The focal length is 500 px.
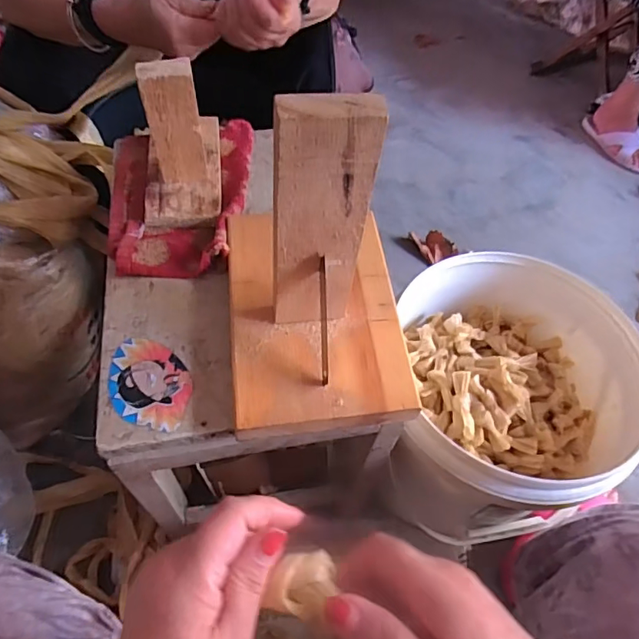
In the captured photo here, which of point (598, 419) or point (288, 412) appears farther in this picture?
point (598, 419)

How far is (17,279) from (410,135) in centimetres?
99.3

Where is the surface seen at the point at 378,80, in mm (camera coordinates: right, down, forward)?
(165, -673, 1414)

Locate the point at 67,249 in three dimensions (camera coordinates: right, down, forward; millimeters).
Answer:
(-325, -91, 649)

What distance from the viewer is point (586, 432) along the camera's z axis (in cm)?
61.3

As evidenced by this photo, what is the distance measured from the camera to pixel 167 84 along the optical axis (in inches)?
15.76

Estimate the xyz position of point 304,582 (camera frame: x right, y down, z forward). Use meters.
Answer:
(-0.008, 0.138, 0.263)

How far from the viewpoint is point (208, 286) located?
17.83 inches

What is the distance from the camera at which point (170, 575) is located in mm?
242

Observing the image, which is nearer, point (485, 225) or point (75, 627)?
point (75, 627)

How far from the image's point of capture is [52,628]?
0.34m

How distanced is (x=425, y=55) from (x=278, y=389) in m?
1.43

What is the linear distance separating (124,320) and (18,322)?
10.93 inches

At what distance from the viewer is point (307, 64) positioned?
2.210 ft

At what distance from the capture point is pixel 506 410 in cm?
57.1

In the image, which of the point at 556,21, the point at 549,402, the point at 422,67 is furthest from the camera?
the point at 556,21

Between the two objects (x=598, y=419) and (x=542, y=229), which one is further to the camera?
(x=542, y=229)

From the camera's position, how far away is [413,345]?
62.5 cm

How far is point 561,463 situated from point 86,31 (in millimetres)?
728

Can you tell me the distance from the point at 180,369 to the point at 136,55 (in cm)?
43.2

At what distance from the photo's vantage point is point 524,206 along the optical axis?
3.725 ft

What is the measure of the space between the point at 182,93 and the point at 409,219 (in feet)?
2.47

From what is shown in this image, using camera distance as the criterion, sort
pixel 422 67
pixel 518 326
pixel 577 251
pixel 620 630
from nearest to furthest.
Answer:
pixel 620 630 < pixel 518 326 < pixel 577 251 < pixel 422 67
